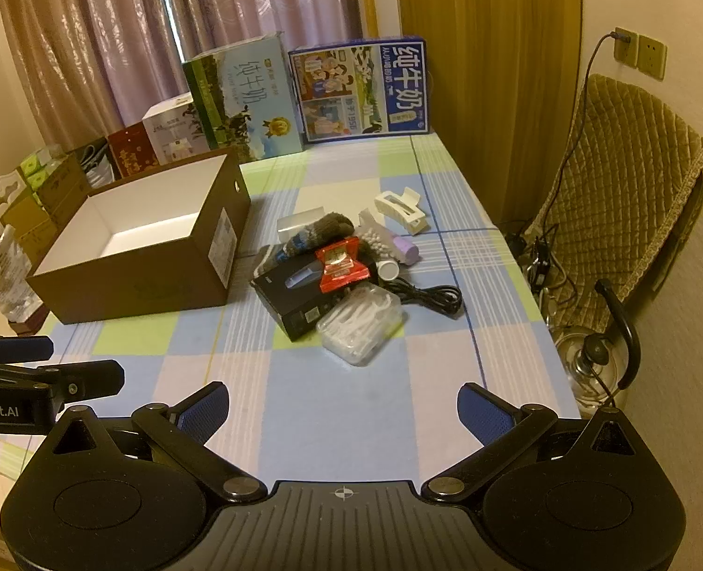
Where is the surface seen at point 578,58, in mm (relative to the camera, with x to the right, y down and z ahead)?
(617, -625, 644)

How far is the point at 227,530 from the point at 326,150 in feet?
2.472

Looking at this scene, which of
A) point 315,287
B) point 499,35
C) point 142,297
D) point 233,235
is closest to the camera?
point 315,287

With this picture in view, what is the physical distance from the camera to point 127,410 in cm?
33.5

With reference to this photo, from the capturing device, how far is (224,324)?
41.7 centimetres

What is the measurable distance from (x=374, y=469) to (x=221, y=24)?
1.686 m

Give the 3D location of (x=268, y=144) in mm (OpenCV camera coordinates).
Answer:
(-180, -310, 707)

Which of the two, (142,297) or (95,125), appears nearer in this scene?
(142,297)

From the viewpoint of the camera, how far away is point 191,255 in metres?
0.377

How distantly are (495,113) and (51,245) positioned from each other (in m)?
1.038

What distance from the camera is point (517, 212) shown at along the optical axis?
102.3cm

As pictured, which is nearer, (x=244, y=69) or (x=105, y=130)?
(x=244, y=69)

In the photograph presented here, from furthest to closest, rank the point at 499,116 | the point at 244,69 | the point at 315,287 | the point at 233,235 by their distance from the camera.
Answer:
the point at 499,116 → the point at 244,69 → the point at 233,235 → the point at 315,287

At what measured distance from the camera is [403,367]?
0.347 m

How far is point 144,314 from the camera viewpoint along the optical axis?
17.51 inches

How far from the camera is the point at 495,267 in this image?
43.1cm

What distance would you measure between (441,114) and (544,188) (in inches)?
17.35

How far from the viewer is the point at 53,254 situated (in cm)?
43.6

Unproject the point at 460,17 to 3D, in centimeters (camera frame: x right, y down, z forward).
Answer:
(25.6, -62.5, 60.4)

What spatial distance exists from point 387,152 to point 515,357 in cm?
50.0

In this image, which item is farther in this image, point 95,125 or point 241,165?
point 95,125

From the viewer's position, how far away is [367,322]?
0.365 meters

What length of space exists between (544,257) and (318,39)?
133.5 centimetres
